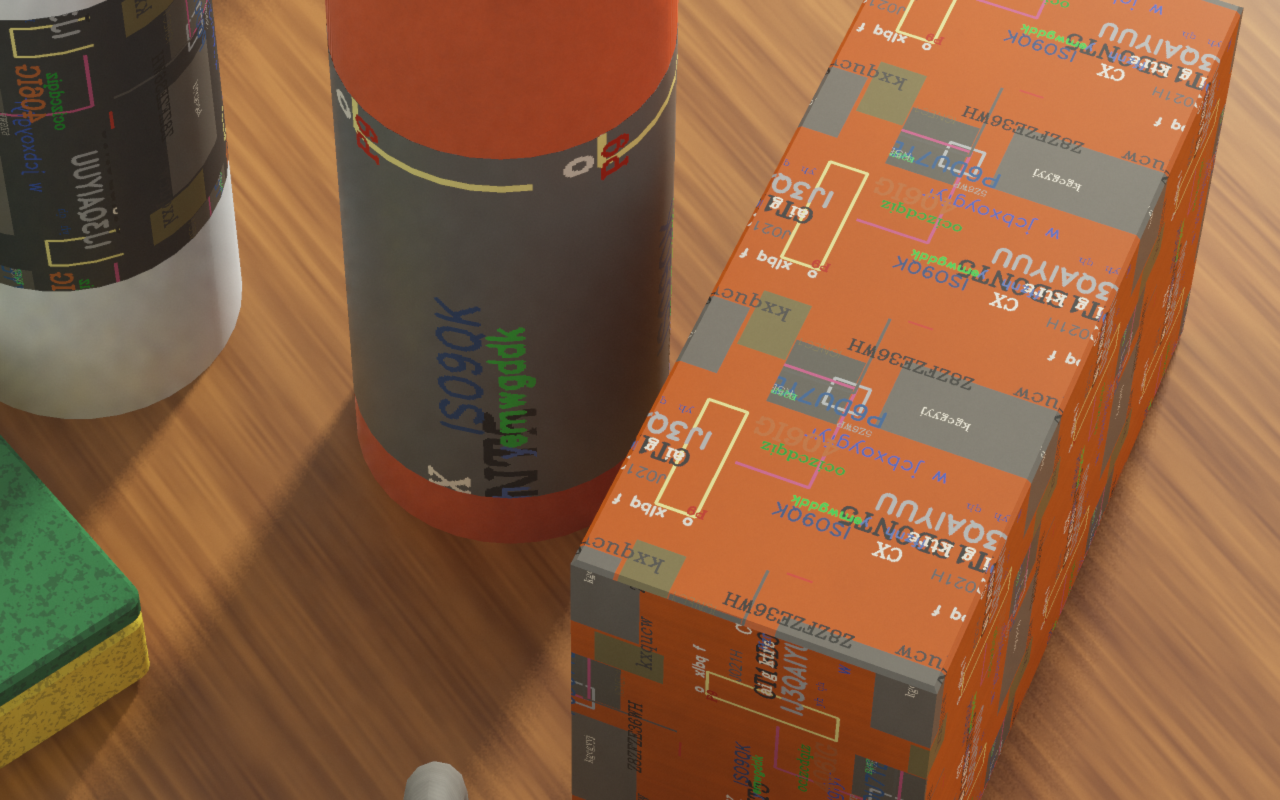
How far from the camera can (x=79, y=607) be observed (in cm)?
75.0

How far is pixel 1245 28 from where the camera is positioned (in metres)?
0.87

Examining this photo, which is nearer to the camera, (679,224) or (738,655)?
(738,655)

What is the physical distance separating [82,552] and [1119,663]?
0.626ft

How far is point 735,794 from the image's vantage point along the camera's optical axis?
707 millimetres

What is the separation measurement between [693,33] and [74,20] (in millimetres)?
184

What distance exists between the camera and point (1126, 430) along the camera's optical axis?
78.5 centimetres

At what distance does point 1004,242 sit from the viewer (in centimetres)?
71.1

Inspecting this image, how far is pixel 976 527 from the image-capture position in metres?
0.68

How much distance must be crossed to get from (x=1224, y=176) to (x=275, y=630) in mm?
215

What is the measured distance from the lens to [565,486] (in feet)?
2.55

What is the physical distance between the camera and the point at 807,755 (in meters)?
0.69

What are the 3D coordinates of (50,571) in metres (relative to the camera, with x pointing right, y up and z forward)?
(-0.106, -0.031, 0.755)

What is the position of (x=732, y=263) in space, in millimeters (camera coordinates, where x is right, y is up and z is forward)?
(16, 23, 708)

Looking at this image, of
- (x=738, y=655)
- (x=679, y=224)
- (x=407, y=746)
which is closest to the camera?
(x=738, y=655)

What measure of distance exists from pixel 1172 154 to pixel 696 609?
12.5 cm

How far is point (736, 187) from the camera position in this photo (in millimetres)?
842

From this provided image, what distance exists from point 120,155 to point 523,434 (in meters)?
0.09

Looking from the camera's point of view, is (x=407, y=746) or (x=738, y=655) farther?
(x=407, y=746)

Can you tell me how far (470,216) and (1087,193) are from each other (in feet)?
0.35

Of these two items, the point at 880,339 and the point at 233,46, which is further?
the point at 233,46

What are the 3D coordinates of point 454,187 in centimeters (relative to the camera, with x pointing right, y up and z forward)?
(-3.1, 3.6, 70.6)

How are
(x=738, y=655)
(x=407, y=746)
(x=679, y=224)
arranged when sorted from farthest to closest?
(x=679, y=224)
(x=407, y=746)
(x=738, y=655)
